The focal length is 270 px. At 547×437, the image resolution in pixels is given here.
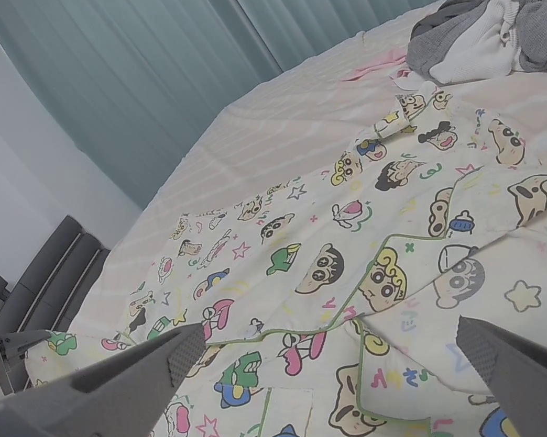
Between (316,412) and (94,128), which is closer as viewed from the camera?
(316,412)

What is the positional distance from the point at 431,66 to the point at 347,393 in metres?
0.417

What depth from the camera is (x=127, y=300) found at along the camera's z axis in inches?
18.73

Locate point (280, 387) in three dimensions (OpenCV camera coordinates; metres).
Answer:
(0.002, 0.127, 0.189)

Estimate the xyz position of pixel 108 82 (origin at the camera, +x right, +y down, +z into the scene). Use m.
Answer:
(-1.129, -0.856, 1.559)

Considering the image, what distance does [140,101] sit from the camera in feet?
5.409

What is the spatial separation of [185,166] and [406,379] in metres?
0.926

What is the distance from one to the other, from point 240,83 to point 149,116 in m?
0.709

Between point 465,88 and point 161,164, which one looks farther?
point 161,164

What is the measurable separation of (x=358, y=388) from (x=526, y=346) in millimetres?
111

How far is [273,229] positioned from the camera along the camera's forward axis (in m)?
0.336

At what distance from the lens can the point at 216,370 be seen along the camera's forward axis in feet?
0.776

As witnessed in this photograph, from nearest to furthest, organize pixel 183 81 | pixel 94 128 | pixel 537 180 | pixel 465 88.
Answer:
pixel 537 180 → pixel 465 88 → pixel 183 81 → pixel 94 128

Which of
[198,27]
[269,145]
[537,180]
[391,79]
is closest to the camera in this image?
[537,180]

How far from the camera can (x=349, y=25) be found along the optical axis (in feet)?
3.735

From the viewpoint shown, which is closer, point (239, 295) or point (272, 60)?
point (239, 295)

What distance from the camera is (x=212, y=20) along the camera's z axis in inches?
48.88

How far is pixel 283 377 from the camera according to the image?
7.62 inches

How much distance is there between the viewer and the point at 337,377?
0.167 meters

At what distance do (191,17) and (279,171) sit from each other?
1368 millimetres

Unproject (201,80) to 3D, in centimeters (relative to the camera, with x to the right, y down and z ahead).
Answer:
(-45.2, -80.9, 150.4)

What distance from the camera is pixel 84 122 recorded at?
1774mm

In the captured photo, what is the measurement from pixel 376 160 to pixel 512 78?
0.738 ft
